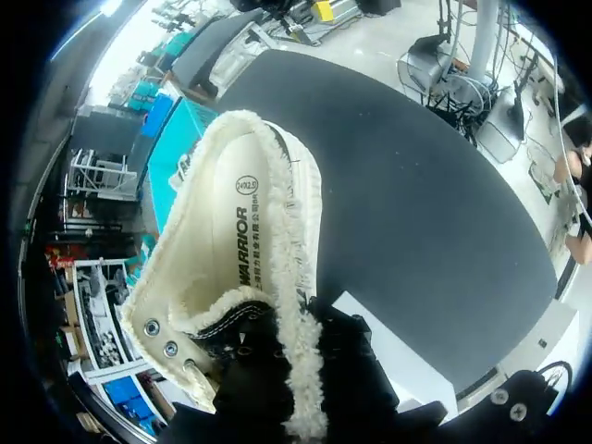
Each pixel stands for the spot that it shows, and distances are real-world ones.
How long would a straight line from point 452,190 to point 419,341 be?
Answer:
30.0 centimeters
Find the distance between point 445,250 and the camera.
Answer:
28.4 centimeters
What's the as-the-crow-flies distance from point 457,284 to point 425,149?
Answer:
26.2 centimeters
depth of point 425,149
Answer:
29.9 centimeters
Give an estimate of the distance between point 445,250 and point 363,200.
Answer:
18.6 centimeters
